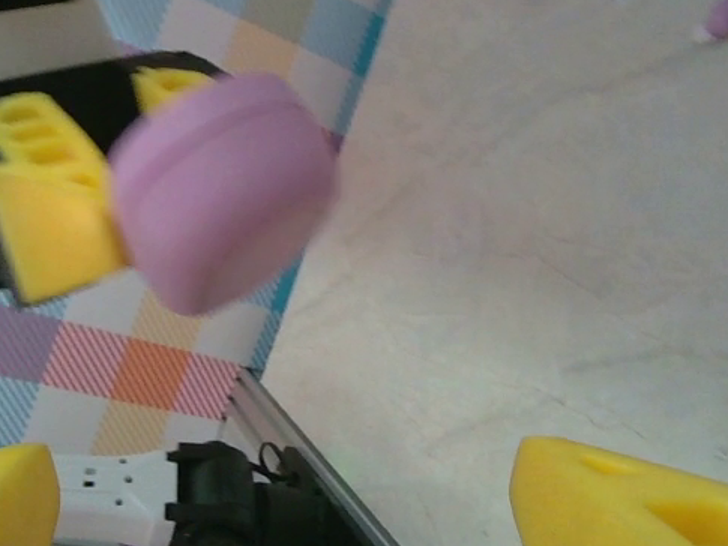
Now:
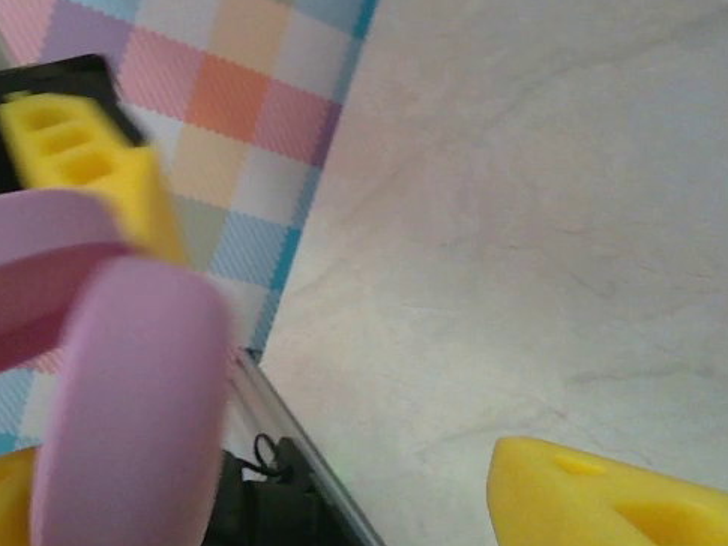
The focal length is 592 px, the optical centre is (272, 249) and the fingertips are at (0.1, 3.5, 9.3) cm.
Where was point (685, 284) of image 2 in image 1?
[668, 278]
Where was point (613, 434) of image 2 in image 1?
[608, 414]
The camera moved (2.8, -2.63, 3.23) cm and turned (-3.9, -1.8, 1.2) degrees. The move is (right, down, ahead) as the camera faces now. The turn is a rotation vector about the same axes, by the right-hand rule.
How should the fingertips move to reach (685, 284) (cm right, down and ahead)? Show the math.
In image 1: (668, 278)
Lens distortion: small
With the camera's turn undone = (668, 278) rotated by (3.9, 1.8, -1.2) degrees = (695, 229)
Parallax in y = 229 - 284 = -55 px
Pixels from centre = 229 - 249 = -20 px
Depth = (focal length · move down - pixels from centre · move ahead) / parallax = (592 · (-2.63) - (-20) · 3.23) / (-55) = (-1556.96 - (-64.6)) / (-55) = -1492.36 / (-55) = 27.1 cm
Right of the camera ≈ 19.2 cm
Down from the camera ≈ 1.6 cm
Offset = (right, down, depth) - fingertips = (19.2, 1.6, 27.1) - (0.1, 3.5, 9.3) = (19.1, -1.9, 17.8) cm
Would the fingertips close on that exact spot? no
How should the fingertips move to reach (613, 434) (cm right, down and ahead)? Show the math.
In image 1: (608, 414)
Lens distortion: small
With the camera's turn undone = (608, 414) rotated by (3.9, 1.8, -1.2) degrees = (630, 367)
Parallax in y = 367 - 434 = -67 px
Pixels from centre = 367 - 249 = 118 px
Depth = (focal length · move down - pixels from centre · move ahead) / parallax = (592 · (-2.63) - 118 · 3.23) / (-67) = (-1556.96 - 381.14) / (-67) = -1938.1 / (-67) = 28.9 cm
Right of the camera ≈ 16.8 cm
Down from the camera ≈ 9.2 cm
Offset = (right, down, depth) - fingertips = (16.8, 9.2, 28.9) - (0.1, 3.5, 9.3) = (16.7, 5.7, 19.6) cm
Would the fingertips close on that exact spot? no
